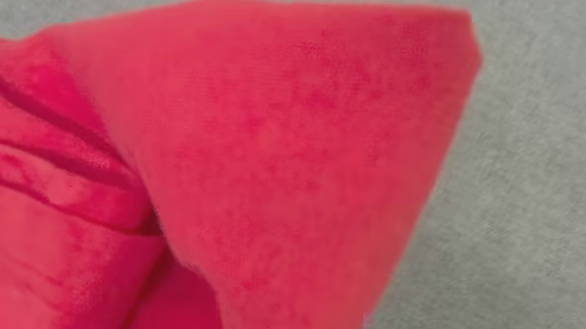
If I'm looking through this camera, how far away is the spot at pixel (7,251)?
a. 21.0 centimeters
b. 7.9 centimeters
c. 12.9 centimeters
c
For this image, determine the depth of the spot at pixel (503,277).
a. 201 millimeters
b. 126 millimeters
a
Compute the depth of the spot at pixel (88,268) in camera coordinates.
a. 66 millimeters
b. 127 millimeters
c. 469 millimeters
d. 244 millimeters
b
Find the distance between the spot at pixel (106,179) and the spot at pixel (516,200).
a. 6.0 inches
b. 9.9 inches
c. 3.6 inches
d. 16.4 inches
a
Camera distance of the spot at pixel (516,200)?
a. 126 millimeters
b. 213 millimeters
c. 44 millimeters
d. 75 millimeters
b
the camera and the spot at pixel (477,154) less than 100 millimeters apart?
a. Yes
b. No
b
